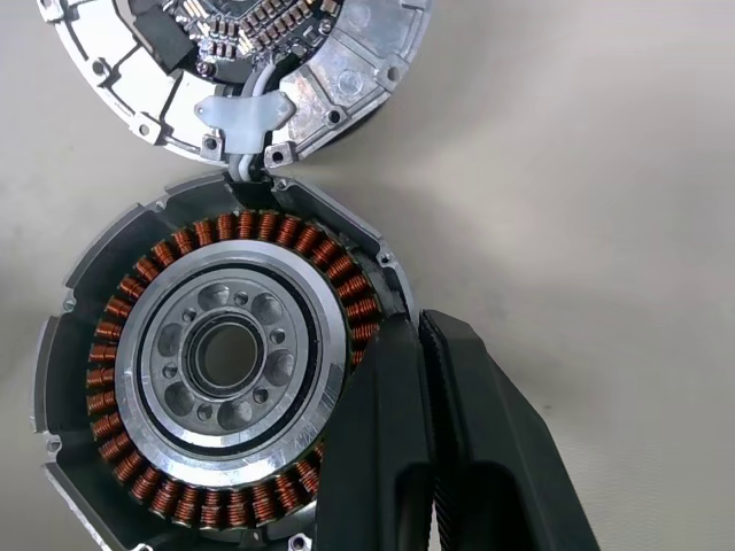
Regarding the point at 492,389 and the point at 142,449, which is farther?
the point at 142,449

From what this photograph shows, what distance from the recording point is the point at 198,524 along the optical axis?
3.95 inches

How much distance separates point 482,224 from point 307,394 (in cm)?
6.9

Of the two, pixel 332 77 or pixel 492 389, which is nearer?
pixel 492 389

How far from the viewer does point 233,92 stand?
0.382 ft

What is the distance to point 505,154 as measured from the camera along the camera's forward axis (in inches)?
5.34

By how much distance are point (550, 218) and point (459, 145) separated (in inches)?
1.39

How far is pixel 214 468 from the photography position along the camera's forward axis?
101 millimetres

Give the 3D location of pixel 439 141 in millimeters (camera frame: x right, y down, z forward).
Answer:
(24, -42, 140)

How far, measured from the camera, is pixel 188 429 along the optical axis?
0.341ft

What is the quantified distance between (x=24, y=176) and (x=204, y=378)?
0.126 m

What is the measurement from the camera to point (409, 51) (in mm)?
106

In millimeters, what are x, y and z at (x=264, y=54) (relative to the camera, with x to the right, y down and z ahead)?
(-25, -56, 113)

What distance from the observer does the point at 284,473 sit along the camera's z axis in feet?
0.325

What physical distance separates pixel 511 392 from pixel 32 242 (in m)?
0.172

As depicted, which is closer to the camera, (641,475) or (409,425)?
(409,425)

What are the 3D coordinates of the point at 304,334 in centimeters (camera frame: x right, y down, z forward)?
(-1.3, 1.4, 10.5)

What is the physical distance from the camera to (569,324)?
0.387 ft

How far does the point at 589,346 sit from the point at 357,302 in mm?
62

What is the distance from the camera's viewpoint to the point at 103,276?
0.112m
